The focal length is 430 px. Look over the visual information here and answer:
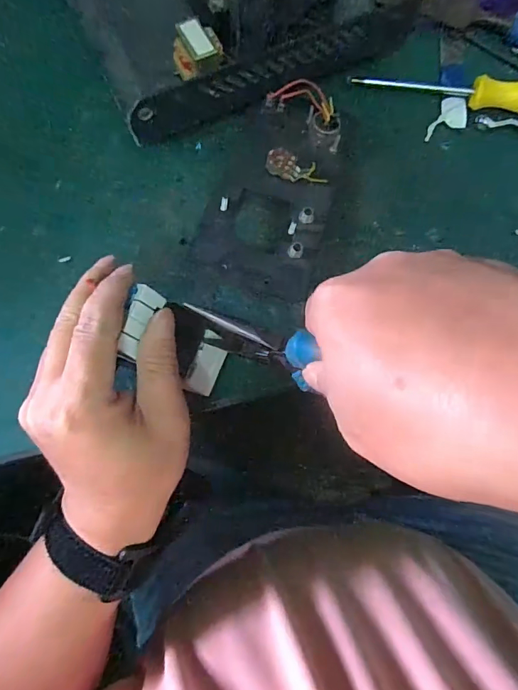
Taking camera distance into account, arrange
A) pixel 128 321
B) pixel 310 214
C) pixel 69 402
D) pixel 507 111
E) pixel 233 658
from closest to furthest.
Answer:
pixel 69 402 → pixel 128 321 → pixel 233 658 → pixel 310 214 → pixel 507 111

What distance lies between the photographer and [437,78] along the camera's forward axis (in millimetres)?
347

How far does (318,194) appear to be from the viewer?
0.306m

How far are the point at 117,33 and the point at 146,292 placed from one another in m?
0.264

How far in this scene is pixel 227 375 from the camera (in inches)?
11.24

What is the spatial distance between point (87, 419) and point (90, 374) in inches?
0.78

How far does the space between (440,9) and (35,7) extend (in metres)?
0.339

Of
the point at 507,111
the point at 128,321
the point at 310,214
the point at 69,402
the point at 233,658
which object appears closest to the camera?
the point at 69,402

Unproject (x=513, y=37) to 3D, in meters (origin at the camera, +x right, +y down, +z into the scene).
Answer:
(0.210, -0.254, 0.346)

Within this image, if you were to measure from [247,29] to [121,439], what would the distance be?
28.2 centimetres

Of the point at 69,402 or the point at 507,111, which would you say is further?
the point at 507,111

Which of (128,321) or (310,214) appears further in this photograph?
(310,214)

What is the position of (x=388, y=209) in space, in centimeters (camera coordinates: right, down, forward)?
(9.7, -10.3, 32.0)

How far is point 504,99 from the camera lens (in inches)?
12.84

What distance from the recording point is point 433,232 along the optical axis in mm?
314

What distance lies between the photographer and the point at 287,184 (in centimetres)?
30.6

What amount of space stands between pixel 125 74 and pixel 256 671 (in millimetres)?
416

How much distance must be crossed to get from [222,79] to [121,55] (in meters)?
0.099

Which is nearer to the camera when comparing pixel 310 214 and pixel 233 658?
pixel 233 658

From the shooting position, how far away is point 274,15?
28.4 centimetres

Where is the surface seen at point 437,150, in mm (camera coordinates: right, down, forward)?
(141, -154, 333)

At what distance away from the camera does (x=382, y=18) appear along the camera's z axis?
0.340m

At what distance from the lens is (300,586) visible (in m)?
0.278
